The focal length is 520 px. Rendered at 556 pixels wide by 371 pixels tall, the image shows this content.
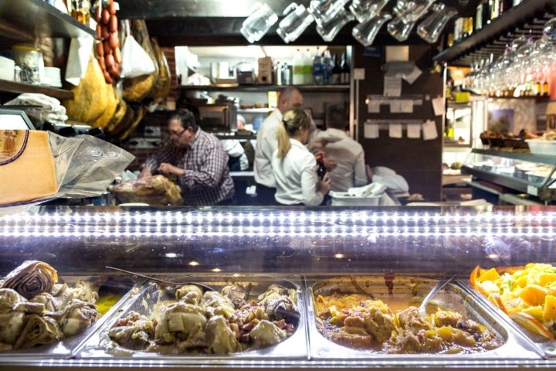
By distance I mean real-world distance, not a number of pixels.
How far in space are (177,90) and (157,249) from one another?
5202 mm

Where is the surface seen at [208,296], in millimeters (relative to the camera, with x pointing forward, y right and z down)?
(1680, -223, 357)

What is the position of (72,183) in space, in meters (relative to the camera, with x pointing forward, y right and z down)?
(1.54, -0.61, -0.01)

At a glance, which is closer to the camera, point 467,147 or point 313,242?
point 313,242

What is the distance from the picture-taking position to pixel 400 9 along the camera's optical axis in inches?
144

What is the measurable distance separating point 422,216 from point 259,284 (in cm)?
69

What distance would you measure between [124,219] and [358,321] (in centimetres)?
103

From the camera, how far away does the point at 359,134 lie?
6695 millimetres

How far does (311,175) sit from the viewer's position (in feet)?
14.0

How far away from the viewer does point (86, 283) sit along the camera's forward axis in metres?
1.81

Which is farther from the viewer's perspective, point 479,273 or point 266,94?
point 266,94

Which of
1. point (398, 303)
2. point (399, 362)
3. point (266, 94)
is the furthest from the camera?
point (266, 94)

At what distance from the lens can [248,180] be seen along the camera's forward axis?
21.7 feet

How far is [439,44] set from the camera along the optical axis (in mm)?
6230

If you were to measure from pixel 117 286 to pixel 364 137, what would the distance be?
206 inches

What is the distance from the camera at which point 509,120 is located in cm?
937

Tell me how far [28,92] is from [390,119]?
4535 millimetres

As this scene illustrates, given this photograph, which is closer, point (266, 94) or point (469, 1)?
point (469, 1)

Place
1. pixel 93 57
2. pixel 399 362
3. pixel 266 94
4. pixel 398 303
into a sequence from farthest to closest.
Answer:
1. pixel 266 94
2. pixel 93 57
3. pixel 398 303
4. pixel 399 362

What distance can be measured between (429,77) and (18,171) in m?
5.92

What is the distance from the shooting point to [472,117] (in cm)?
866

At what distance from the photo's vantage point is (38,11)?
3051mm

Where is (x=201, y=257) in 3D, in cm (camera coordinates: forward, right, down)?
(191, -28, 26)
